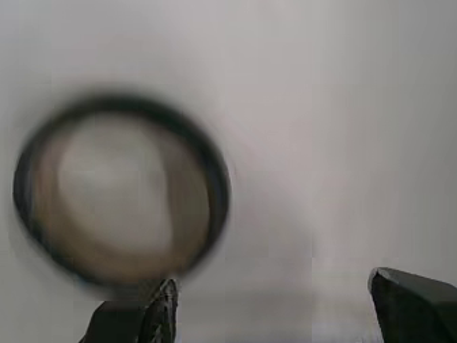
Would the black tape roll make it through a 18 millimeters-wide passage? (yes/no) No.
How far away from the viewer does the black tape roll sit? ~101 millimeters.
